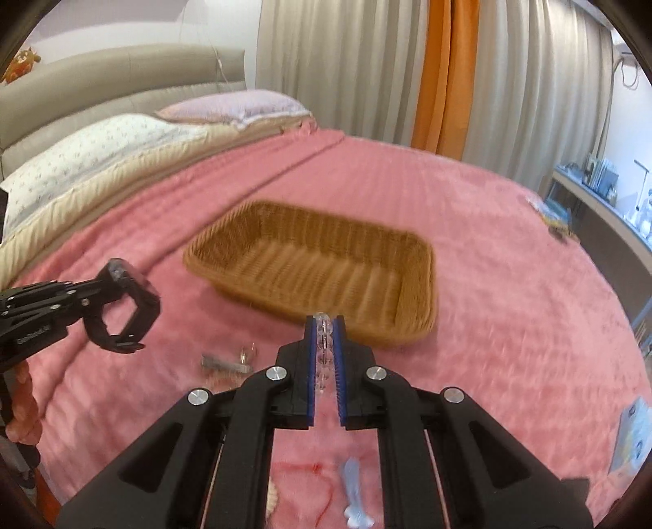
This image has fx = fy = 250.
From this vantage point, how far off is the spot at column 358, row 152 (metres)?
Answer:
about 0.972m
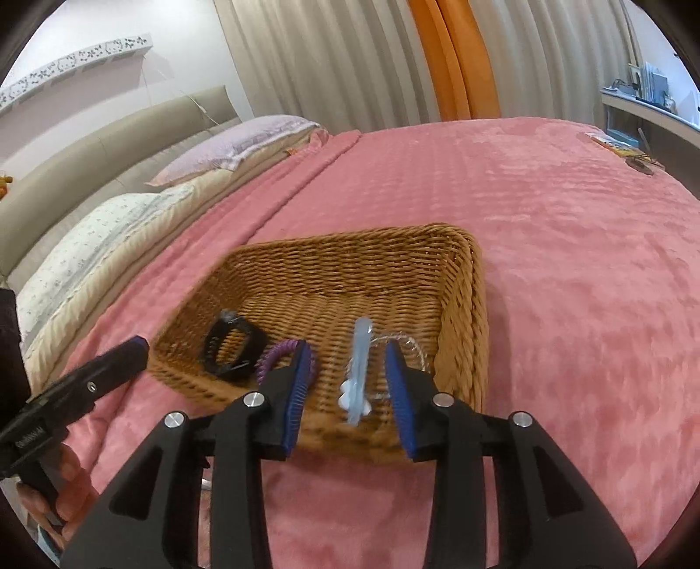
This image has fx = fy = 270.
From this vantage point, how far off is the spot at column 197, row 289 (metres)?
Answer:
about 0.274m
